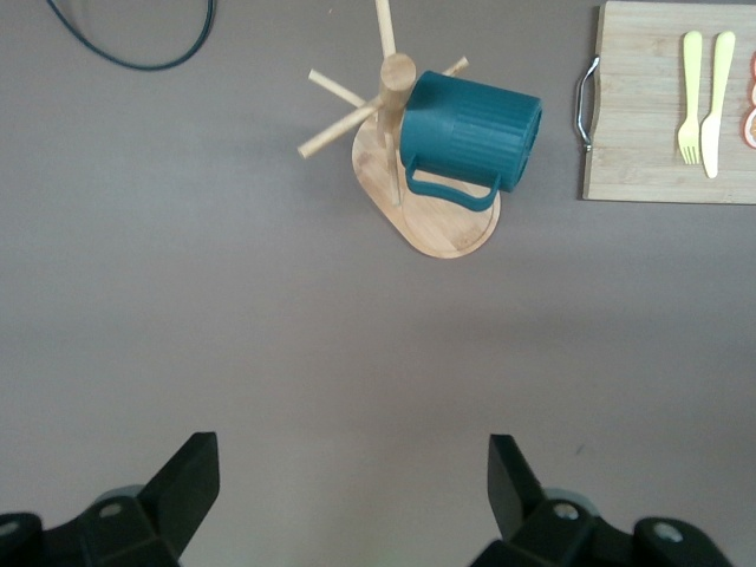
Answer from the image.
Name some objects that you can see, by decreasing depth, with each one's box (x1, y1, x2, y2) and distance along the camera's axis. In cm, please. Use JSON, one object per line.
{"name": "wooden mug rack", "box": [298, 0, 501, 259], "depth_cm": 60.2}
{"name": "wooden cutting board", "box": [584, 1, 756, 204], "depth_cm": 57.8}
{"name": "yellow-green knife", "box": [700, 31, 736, 178], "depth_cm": 56.0}
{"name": "teal mug", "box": [399, 72, 542, 211], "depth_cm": 33.9}

